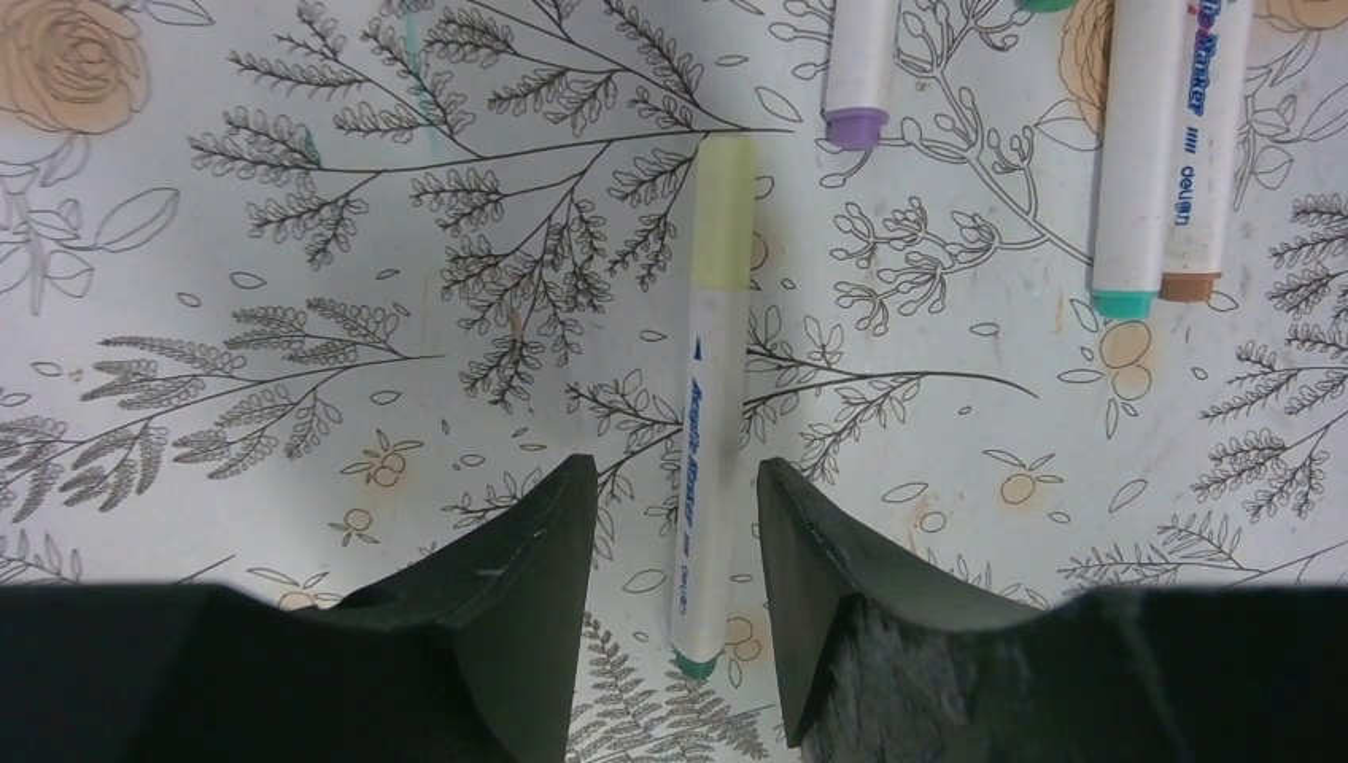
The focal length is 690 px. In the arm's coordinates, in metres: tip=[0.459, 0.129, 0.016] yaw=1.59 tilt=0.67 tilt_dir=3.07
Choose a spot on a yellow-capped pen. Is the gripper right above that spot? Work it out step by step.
Yellow-capped pen: at (701, 399)
Spot straight below the gripper: (674, 460)
Offset right in the image ≈ 0.006 m
Offset up in the image ≈ 0.015 m
Image right, in the arm's axes = (cos(yaw), sin(yaw)) = (cos(1.59), sin(1.59)) = (-0.019, 1.000)
Image up, in the arm's axes = (-sin(yaw), cos(yaw)) = (-1.000, -0.019)
Move = offset right × image right + offset up × image up = 0.006 × (-0.019, 1.000) + 0.015 × (-1.000, -0.019) = (-0.015, 0.006) m
Target = tip + move = (0.459, 0.129) + (-0.015, 0.006) = (0.444, 0.135) m
Length of the move = √((-0.015)² + 0.006²) = 0.016 m
Lined up (within 0.02 m)? 0.016 < 0.02, so yes
